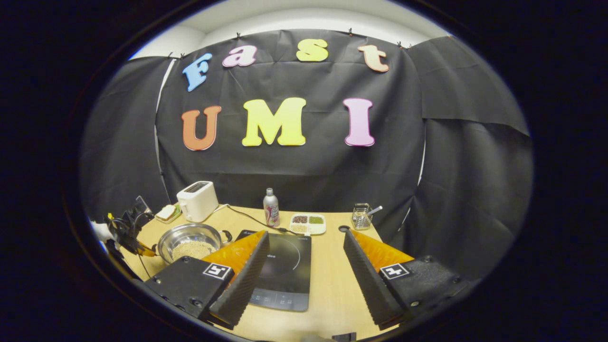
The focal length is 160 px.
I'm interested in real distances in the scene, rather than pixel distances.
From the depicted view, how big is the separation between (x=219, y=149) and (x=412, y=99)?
1.279m

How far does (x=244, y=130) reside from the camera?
2.623 ft

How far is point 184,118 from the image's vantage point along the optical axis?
29.89 inches

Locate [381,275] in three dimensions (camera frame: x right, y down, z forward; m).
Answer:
(0.045, 0.067, 0.063)

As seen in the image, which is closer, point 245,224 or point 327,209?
point 245,224

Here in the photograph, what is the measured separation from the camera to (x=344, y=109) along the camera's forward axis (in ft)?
2.503

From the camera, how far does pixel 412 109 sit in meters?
0.709

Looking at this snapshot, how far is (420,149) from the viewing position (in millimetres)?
745

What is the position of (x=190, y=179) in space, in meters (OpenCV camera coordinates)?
(-0.806, 0.035, 0.865)

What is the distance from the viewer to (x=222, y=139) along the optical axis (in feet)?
2.654

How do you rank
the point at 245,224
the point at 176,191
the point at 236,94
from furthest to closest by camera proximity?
the point at 176,191 > the point at 236,94 > the point at 245,224

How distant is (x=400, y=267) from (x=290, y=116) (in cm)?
84.7

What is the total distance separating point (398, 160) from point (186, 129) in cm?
139.4

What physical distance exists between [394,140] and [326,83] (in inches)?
21.17

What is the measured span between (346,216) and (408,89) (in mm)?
997

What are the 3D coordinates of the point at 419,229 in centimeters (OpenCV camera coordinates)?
(72.3, 39.2, 70.8)

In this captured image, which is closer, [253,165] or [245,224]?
[245,224]

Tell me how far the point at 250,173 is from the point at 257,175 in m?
0.045

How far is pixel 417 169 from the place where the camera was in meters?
0.779

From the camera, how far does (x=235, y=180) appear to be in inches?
33.98

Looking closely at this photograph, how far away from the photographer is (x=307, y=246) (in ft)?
1.531

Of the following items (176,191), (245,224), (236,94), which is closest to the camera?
(245,224)
